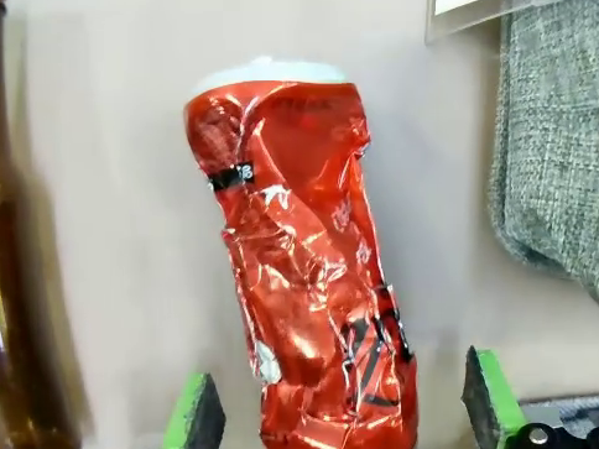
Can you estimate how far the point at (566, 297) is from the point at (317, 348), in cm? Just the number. 11.6
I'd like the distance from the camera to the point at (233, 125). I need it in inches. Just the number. 4.6
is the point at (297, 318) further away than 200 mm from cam Nope
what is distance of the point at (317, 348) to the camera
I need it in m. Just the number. 0.122
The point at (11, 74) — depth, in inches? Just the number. 6.3
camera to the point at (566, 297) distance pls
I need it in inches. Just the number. 6.5
